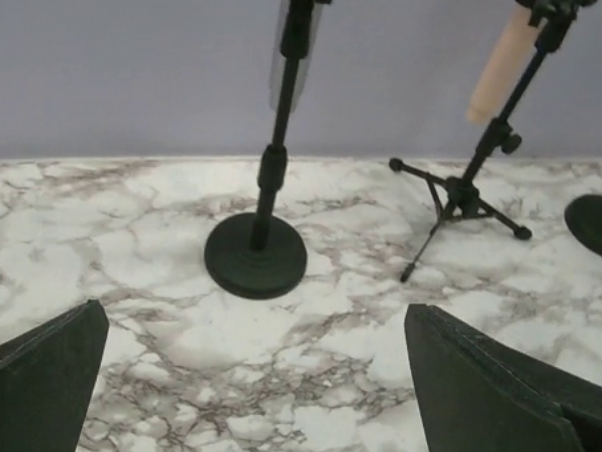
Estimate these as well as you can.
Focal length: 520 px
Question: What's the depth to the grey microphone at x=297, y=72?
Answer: I'd say 39.8 centimeters.

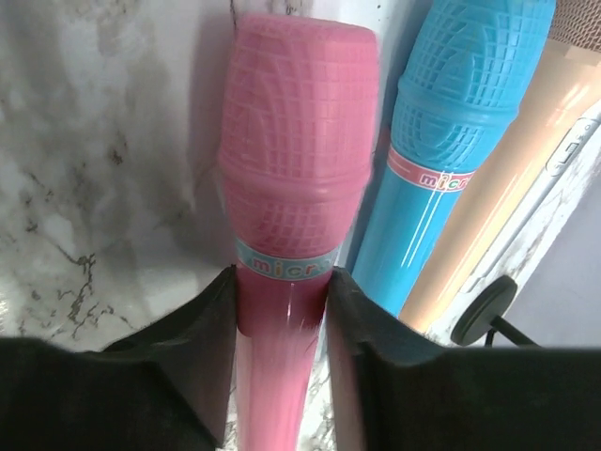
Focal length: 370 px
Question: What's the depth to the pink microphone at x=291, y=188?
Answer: I'd say 9.3 centimeters.

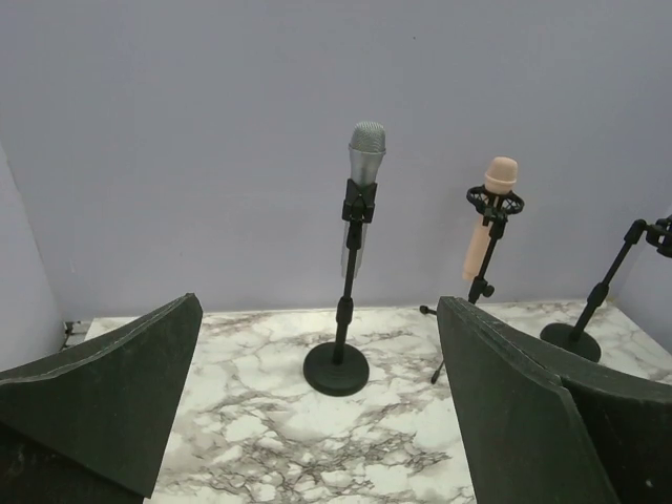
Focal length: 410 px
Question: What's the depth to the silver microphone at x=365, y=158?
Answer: I'd say 52.4 centimeters.

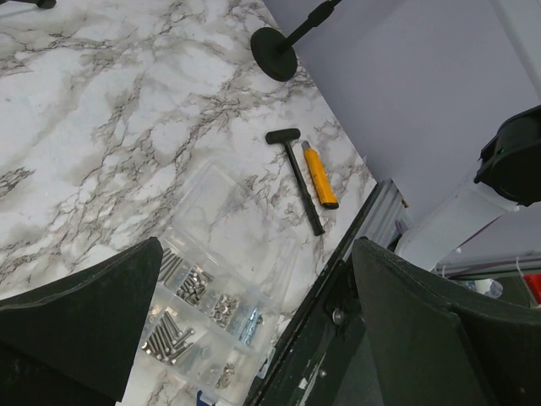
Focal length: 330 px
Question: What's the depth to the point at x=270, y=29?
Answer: I'd say 65.4 centimeters.

